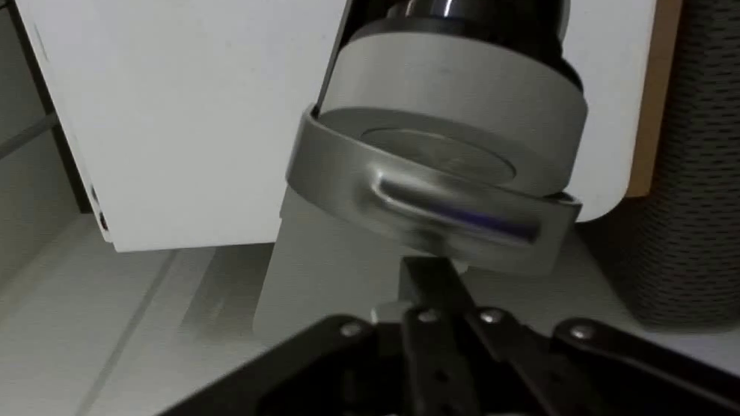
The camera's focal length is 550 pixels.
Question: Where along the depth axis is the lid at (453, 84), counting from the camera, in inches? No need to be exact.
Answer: 7 inches

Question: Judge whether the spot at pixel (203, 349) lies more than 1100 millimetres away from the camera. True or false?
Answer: False

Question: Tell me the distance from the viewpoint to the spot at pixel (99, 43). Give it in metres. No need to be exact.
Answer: 0.58 metres

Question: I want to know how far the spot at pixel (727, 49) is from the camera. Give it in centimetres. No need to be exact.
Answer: 61 centimetres

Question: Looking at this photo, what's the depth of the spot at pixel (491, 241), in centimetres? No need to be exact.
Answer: 17 centimetres

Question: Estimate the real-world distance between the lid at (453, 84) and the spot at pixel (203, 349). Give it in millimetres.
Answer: 772 millimetres

